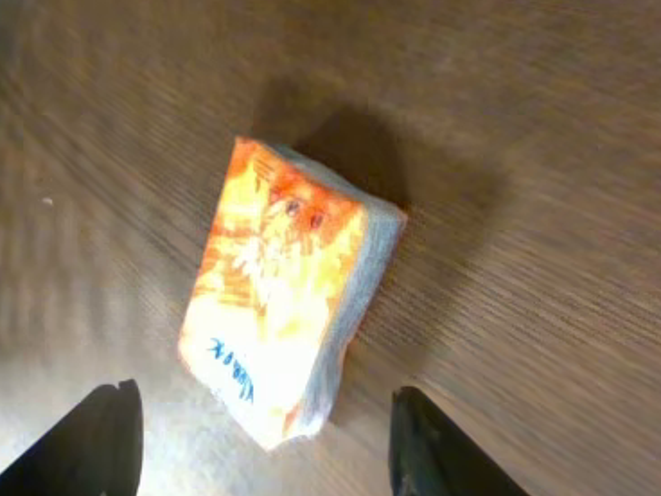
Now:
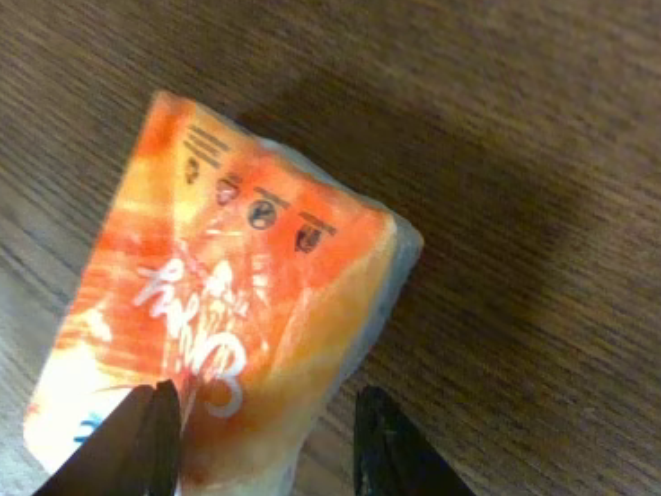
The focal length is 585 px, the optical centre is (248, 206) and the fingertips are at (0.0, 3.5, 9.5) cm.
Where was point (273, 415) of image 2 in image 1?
[307, 325]
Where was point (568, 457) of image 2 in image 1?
[505, 352]
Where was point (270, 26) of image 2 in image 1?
[312, 80]
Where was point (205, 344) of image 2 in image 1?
[268, 286]
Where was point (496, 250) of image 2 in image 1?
[454, 220]
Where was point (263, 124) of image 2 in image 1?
[309, 146]
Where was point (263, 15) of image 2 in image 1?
[307, 72]
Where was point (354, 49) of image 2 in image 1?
[364, 92]
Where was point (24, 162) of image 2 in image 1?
[170, 182]
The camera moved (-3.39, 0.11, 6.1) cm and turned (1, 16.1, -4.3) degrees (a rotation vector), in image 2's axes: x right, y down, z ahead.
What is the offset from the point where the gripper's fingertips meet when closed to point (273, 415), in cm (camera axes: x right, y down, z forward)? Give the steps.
Same point in image 1: (307, 325)
Lens distortion: small
With the camera's turn undone = (307, 325) rotated by (-1, -16.1, 4.3) degrees = (132, 335)
Shift in x = 132 - 273 = -141 px
Pixels from centre = 132 - 248 = -116 px
Depth = (focal length × move right - pixels from centre × move ahead) / shift = (585 × (-3.39) - (-116) × 6.1) / (-141) = (-1983.15 - (-707.6)) / (-141) = -1275.55 / (-141) = 9.0 cm
Right of the camera = (x - centre x) × depth / focal length = (273 - 248) × 9.0 / 585 = 0.4 cm
Down from the camera = (y - centre y) × depth / focal length = (415 - 206) × 9.0 / 585 = 3.2 cm
Offset = (right, down, depth) - fingertips = (0.4, 3.2, 9.0) - (0.0, 3.5, 9.5) = (0.4, -0.3, -0.5) cm
Is that point where the fingertips would close? yes
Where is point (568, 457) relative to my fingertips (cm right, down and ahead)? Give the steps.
Same point in image 1: (505, 352)
Lens distortion: small
With the camera's turn undone = (505, 352) rotated by (-1, -16.1, 4.3) degrees = (316, 363)
Shift in x = 316 - 568 = -252 px
Pixels from centre = 316 - 248 = 68 px
Depth = (focal length × move right - pixels from centre × move ahead) / shift = (585 × (-3.39) - 68 × 6.1) / (-252) = (-1983.15 - 414.8) / (-252) = -2397.95 / (-252) = 9.5 cm
Right of the camera = (x - centre x) × depth / focal length = (568 - 248) × 9.5 / 585 = 5.2 cm
Down from the camera = (y - centre y) × depth / focal length = (457 - 206) × 9.5 / 585 = 4.1 cm
Offset = (right, down, depth) - fingertips = (5.2, 4.1, 9.5) - (0.0, 3.5, 9.5) = (5.2, 0.6, 0.0) cm
Is that point where the fingertips would close? no
